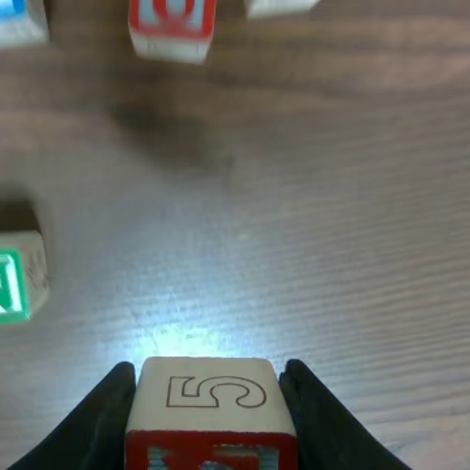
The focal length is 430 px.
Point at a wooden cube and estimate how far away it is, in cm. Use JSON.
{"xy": [171, 24], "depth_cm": 15.0}
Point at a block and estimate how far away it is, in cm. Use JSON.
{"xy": [209, 422], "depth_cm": 7.9}
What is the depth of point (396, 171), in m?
0.199
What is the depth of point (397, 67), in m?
0.190
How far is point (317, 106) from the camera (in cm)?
19.0
